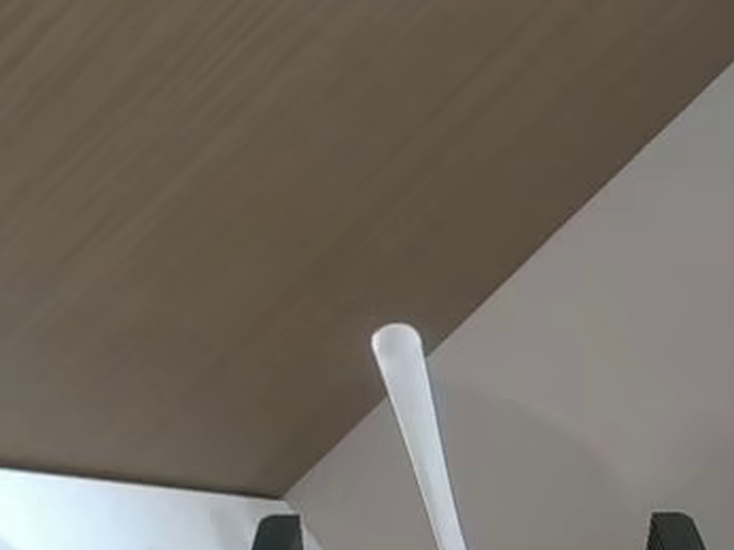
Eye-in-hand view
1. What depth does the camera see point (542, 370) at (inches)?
29.8 in
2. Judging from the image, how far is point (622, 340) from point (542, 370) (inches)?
3.1 in
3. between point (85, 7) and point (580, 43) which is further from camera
Point (580, 43)
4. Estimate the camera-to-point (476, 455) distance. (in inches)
30.4 in
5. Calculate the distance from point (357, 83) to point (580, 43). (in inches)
7.8 in
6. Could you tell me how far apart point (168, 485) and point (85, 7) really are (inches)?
16.9 in
